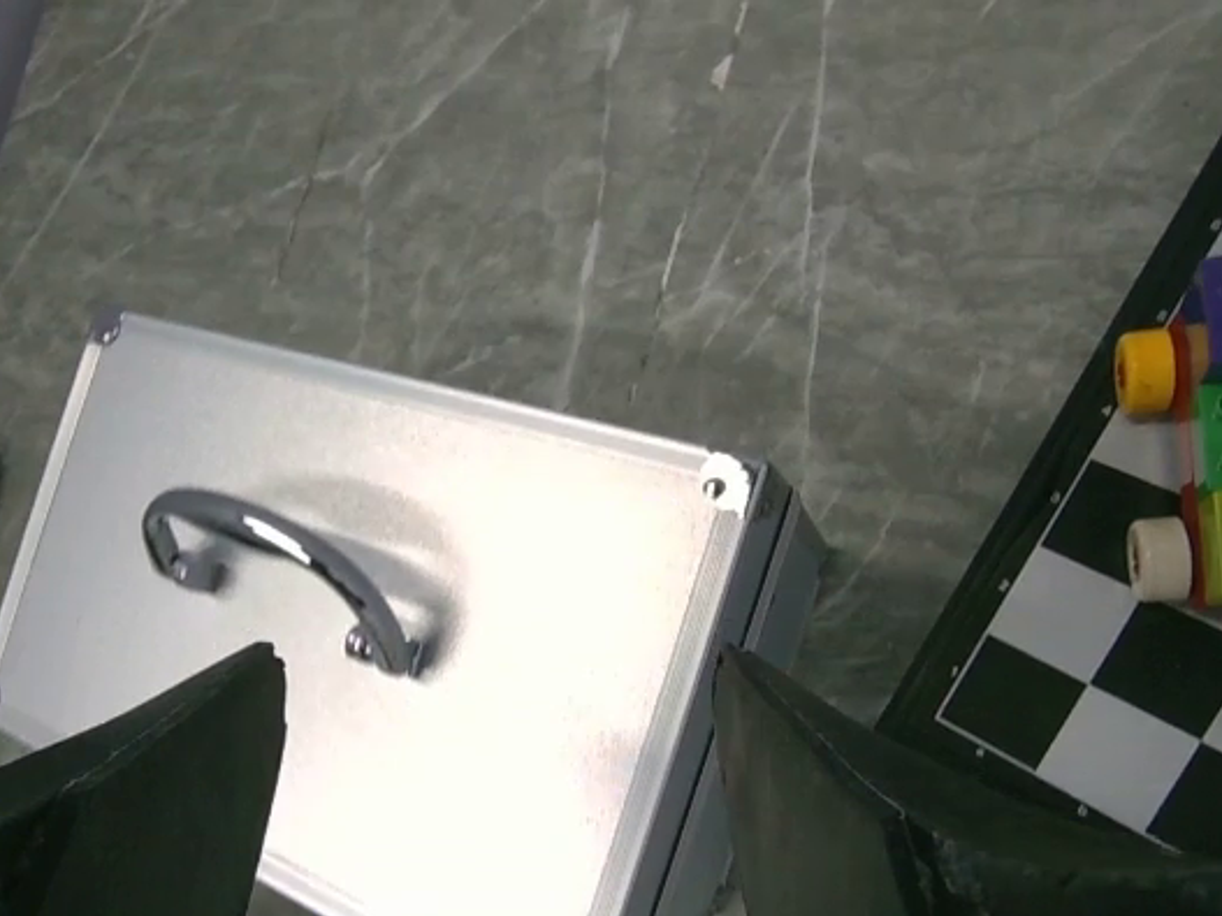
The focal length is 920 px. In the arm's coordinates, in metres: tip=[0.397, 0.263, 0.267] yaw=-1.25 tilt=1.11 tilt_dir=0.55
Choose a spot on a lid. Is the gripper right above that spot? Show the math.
Lid: at (397, 675)
Going straight down, the gripper lands at: (660, 686)
Error right in the image ≈ -0.077 m
Error up in the image ≈ 0.004 m
Image right, in the arm's axes = (cos(yaw), sin(yaw)) = (cos(-1.25), sin(-1.25)) = (0.315, -0.949)
Image up, in the arm's axes = (-sin(yaw), cos(yaw)) = (0.949, 0.315)
Move = error right · image right + error up · image up = -0.077 · (0.315, -0.949) + 0.004 · (0.949, 0.315) = (-0.020, 0.074) m
Target = tip + move = (0.397, 0.263) + (-0.020, 0.074) = (0.377, 0.337) m
Distance to move = √((-0.020)² + 0.074²) = 0.077 m
Lined up (within 0.02 m)? 0.077 ≥ 0.02, so no
